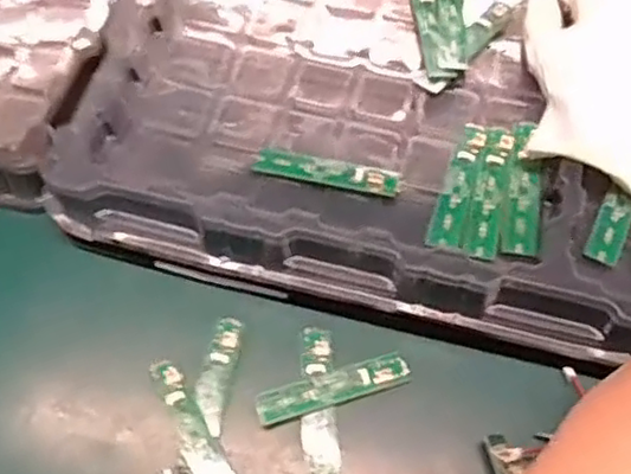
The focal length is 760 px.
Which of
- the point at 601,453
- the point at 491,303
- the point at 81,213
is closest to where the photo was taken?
the point at 601,453

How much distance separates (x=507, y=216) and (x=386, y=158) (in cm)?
7.8

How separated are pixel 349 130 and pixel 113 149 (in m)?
0.140

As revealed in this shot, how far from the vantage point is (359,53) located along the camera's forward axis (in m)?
0.490

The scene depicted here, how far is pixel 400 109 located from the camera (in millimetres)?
463

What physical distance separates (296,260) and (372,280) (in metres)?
0.042

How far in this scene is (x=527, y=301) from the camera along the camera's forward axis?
1.280 ft

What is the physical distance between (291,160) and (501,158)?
12.0 cm

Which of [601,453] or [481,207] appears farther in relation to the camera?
[481,207]

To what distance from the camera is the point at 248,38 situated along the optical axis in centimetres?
49.8

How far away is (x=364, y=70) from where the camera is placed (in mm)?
482

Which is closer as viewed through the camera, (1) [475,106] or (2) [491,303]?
(2) [491,303]

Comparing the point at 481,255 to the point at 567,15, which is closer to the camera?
the point at 481,255

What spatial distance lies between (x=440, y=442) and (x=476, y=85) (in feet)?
0.766

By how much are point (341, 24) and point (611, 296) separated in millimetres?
248

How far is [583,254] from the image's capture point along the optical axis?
1.328 feet

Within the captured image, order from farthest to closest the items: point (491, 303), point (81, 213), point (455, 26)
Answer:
point (455, 26)
point (81, 213)
point (491, 303)

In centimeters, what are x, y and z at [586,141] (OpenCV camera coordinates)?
(15.1, -5.3, 42.0)

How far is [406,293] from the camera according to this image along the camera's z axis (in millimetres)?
402

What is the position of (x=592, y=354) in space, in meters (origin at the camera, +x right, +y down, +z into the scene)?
(0.146, 0.062, 0.391)

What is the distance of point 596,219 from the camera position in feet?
1.357

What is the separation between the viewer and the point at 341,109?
464 millimetres

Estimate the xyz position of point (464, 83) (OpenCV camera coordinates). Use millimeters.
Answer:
(94, -95, 478)
